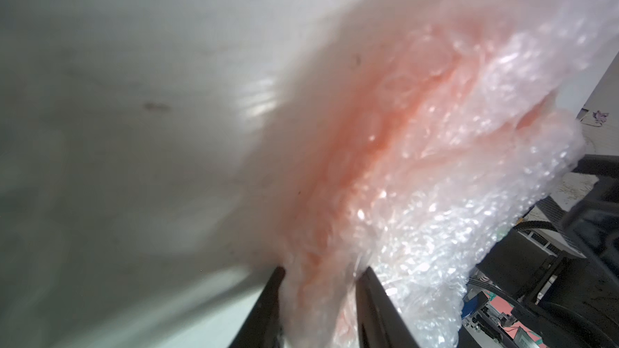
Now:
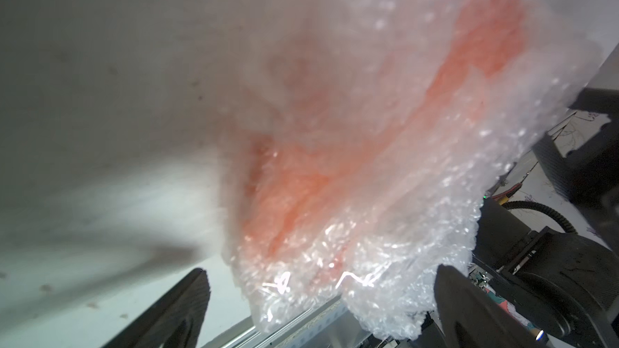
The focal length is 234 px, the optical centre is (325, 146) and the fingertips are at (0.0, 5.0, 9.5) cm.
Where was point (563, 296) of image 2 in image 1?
[591, 328]
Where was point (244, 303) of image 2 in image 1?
out of view
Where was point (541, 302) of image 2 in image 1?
[568, 334]
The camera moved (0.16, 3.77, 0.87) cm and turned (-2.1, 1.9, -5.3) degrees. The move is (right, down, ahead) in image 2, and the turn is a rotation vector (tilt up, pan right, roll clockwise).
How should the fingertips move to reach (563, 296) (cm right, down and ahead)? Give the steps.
In image 1: (591, 328)
Lens distortion: small
Without the rotation = (591, 328) rotated by (2.1, -1.9, 5.3) degrees = (551, 330)
Parallax in y = 330 − 296 = 34 px
Pixels from centre = 330 − 146 = 184 px
Depth = (focal length × move down − pixels from centre × move ahead) ÷ parallax = (234 × 3.77 − 184 × 0.87) ÷ 34 = (882.18 − 160.08) ÷ 34 = 722.1 ÷ 34 = 21.2 cm
Right of the camera ≈ 21.7 cm
Down from the camera ≈ 12.8 cm
Offset = (right, down, depth) − fingertips = (21.7, 12.8, 21.2) − (0.0, 5.0, 9.5) = (21.7, 7.8, 11.7) cm
Between the fingers? no
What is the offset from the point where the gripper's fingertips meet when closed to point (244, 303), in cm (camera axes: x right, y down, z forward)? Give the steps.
In image 1: out of view, so can't triangulate
Estimated depth ≈ 14.6 cm
Right of the camera ≈ -5.0 cm
Down from the camera ≈ 9.3 cm
Offset = (right, down, depth) − fingertips = (-5.0, 9.3, 14.6) − (0.0, 5.0, 9.5) = (-5.0, 4.3, 5.1) cm
Between the fingers? no
